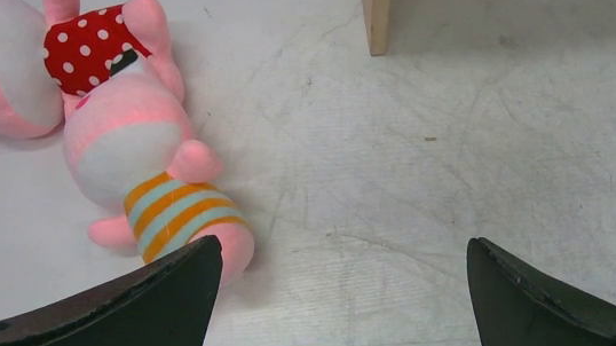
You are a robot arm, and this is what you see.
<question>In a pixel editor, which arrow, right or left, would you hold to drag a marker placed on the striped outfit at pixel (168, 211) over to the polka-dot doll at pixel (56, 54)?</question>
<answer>left</answer>
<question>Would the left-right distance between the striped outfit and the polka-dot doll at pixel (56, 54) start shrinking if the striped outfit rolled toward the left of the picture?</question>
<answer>yes</answer>
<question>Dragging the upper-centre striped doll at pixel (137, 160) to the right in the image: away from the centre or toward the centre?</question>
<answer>toward the centre</answer>
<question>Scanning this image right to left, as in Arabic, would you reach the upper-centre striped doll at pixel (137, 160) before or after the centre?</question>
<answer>after</answer>
